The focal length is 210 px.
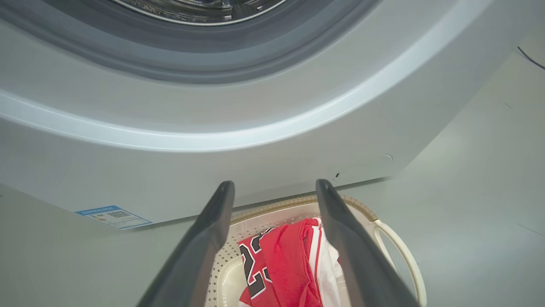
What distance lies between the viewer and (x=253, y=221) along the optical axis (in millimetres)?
298

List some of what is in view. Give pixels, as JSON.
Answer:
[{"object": "dark numeral", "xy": [257, 286]}]
